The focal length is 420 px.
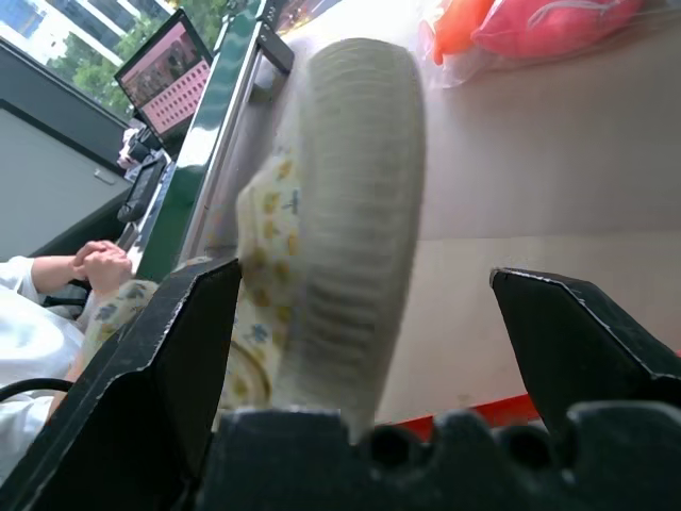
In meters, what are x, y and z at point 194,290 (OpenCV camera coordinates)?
(-0.025, 0.006, 0.074)

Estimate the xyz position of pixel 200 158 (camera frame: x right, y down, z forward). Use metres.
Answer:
(-0.153, -0.109, 0.470)

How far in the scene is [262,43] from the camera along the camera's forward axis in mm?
538

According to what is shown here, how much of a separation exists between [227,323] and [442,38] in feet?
0.974

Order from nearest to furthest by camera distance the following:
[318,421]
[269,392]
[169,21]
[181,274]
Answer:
[318,421], [181,274], [269,392], [169,21]

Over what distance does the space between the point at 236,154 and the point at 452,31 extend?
28.9 cm

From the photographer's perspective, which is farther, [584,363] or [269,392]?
[269,392]

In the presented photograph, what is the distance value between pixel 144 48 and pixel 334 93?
0.771 metres

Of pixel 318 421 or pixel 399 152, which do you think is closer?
pixel 318 421

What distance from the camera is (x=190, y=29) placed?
2.275 feet

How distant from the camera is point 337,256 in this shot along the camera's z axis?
8.7 centimetres

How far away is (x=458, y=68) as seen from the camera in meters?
0.328

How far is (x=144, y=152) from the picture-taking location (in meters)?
0.898

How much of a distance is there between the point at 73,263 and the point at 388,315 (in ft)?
3.058

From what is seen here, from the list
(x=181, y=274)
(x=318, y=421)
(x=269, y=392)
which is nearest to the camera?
(x=318, y=421)

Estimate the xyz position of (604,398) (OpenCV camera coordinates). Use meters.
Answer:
(0.042, 0.022, 0.065)

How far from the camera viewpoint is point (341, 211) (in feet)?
0.286

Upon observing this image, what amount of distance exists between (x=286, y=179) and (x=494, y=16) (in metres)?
0.243

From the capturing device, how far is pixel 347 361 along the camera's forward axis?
0.085 m

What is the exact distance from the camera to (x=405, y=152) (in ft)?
0.284

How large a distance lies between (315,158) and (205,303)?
0.128ft

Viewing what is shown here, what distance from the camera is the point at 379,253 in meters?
0.084
